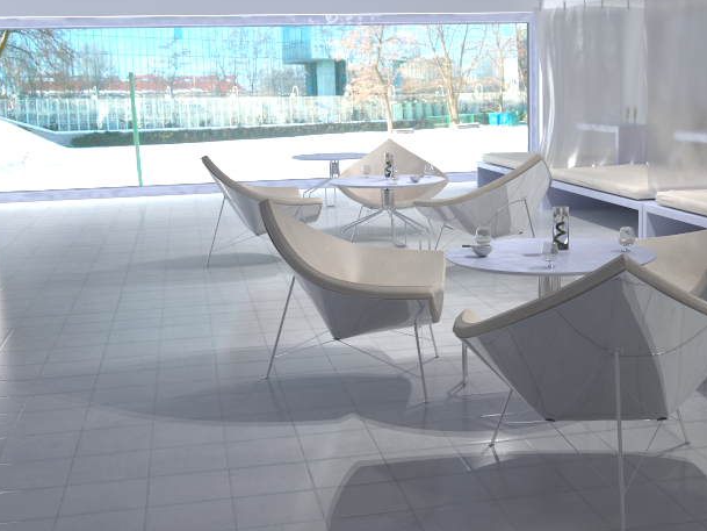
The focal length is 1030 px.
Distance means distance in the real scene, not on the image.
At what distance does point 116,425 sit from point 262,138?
10.1m

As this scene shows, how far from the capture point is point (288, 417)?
3847 millimetres

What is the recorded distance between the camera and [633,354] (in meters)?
2.82

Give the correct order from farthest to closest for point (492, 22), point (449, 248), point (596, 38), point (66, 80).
point (66, 80) → point (492, 22) → point (596, 38) → point (449, 248)

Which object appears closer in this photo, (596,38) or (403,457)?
(403,457)

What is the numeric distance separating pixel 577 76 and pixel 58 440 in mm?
6958

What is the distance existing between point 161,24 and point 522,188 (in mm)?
6502

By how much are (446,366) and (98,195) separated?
8.17 meters

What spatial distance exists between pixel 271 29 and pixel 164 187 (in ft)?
9.36

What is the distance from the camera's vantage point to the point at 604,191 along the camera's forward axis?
26.6ft

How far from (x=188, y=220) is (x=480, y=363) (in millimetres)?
5652

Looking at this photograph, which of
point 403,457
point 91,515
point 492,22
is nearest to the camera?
point 91,515

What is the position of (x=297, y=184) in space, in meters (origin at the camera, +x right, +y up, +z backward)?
(-0.65, 0.96, -12.16)

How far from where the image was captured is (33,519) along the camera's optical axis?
3.03 metres

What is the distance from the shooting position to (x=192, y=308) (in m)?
5.81

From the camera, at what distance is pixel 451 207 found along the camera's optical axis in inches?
253

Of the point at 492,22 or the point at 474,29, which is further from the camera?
the point at 474,29

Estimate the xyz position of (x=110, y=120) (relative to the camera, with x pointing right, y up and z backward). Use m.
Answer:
(-3.08, 1.85, -13.29)

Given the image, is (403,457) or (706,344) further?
(403,457)

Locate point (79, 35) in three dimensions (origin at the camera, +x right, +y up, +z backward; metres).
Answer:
(-3.41, 2.87, -13.06)

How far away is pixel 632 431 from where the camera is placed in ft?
11.6

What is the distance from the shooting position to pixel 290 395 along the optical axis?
4.12 meters

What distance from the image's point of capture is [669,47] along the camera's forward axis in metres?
7.23
